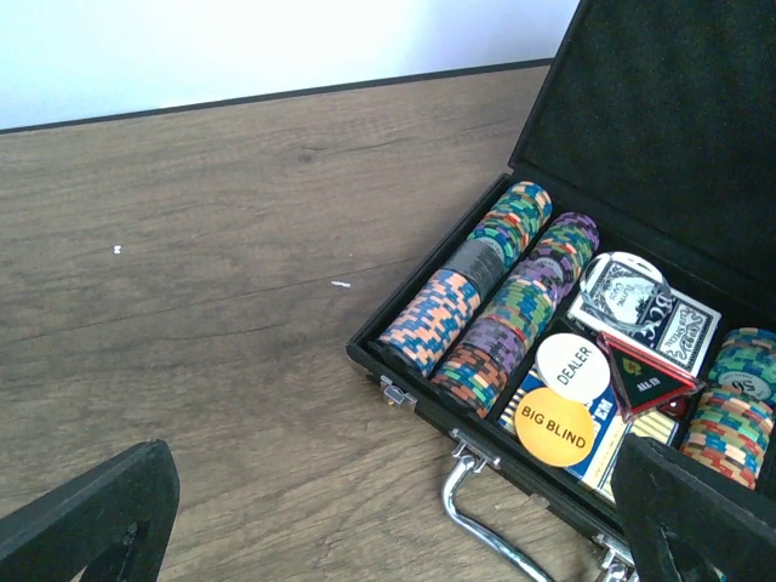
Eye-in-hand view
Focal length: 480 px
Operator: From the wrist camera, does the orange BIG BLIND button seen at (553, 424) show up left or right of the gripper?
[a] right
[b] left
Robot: a
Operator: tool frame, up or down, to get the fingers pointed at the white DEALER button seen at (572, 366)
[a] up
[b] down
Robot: b
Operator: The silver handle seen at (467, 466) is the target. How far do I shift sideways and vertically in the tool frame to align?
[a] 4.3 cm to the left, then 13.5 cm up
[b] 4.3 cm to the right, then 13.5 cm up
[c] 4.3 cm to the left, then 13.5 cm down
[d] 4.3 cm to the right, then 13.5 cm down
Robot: d
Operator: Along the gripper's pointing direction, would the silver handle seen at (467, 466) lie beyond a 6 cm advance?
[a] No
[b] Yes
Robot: b
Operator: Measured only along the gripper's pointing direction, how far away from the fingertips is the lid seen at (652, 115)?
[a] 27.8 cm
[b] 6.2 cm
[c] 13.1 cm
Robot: a
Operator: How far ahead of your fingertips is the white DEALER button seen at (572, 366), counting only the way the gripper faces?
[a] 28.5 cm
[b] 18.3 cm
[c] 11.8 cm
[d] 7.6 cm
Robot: b
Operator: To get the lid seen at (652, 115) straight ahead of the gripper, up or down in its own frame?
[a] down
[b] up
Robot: b
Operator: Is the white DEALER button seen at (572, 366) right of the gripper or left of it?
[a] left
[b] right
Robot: b
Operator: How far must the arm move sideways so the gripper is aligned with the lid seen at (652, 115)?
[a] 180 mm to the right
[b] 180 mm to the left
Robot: a
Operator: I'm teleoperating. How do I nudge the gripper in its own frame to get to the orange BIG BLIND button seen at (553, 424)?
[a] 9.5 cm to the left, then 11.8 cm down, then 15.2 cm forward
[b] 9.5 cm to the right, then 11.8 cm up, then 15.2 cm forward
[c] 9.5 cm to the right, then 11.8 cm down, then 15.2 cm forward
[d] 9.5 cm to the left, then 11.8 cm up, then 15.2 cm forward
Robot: c
